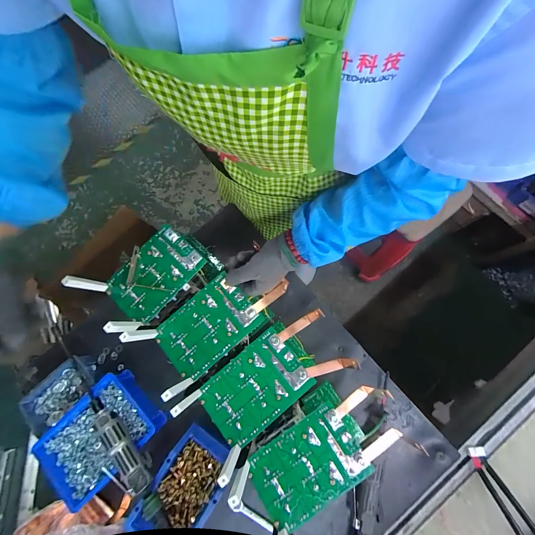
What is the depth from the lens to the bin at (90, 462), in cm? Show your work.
Edges: (50, 483), (143, 392)
Actual size parallel to the image plane ≈ 25.6 cm
Size in pixels = sqrt((143 - 50)^2 + (483 - 392)^2) = 130 px
Focal length ≈ 260 px
Depth = focal length * actual size / size in pixels = 260 * 25.6 / 130 = 51.2 cm
